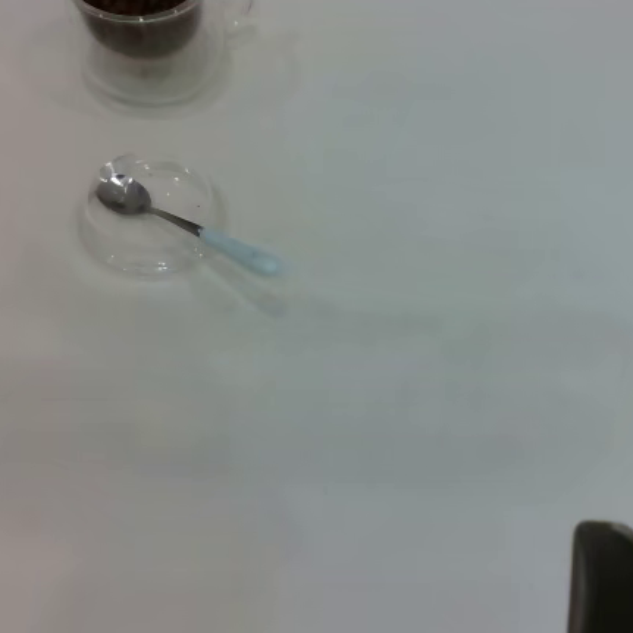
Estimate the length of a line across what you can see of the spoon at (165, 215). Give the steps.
True size ≈ 12.5 cm
Opposite edges: (99, 182), (277, 272)
Apparent size = √((277 − 99)² + (272 − 182)²) = 199 px
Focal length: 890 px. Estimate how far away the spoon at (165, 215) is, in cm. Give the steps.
Depth = focal length × true size ÷ apparent size = 890 × 12.5 ÷ 199 = 55.9 cm
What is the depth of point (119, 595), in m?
0.441
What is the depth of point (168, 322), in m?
0.520
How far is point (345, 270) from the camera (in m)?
0.552
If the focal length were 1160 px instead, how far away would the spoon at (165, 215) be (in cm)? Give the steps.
Depth = focal length × true size ÷ apparent size = 1160 × 12.5 ÷ 199 = 72.9 cm
